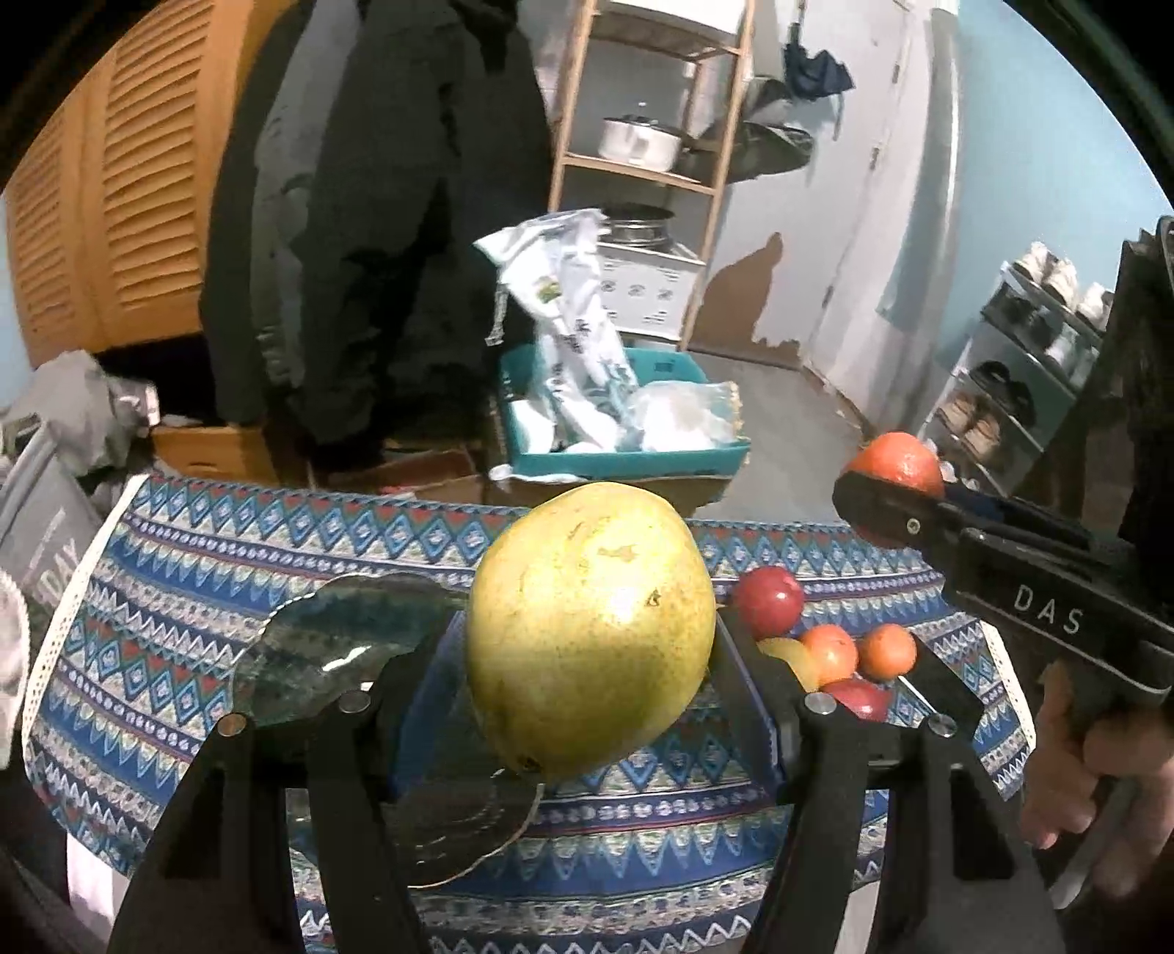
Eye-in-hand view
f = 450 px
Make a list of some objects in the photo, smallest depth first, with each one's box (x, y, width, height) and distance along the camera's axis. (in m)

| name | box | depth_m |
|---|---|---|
| yellow fruit | [467, 483, 249, 297] | 0.085 |
| clear glass plate | [232, 572, 310, 315] | 0.257 |
| red apple | [821, 678, 70, 44] | 0.296 |
| yellow fruit | [757, 637, 63, 55] | 0.324 |
| red apple | [732, 566, 72, 74] | 0.369 |
| black jacket | [295, 0, 256, 444] | 0.407 |
| white rice cooker | [599, 115, 85, 57] | 0.601 |
| white plastic bag | [475, 209, 163, 242] | 0.611 |
| white plastic bag | [629, 381, 112, 71] | 0.648 |
| teal plastic bin | [499, 345, 251, 135] | 0.796 |

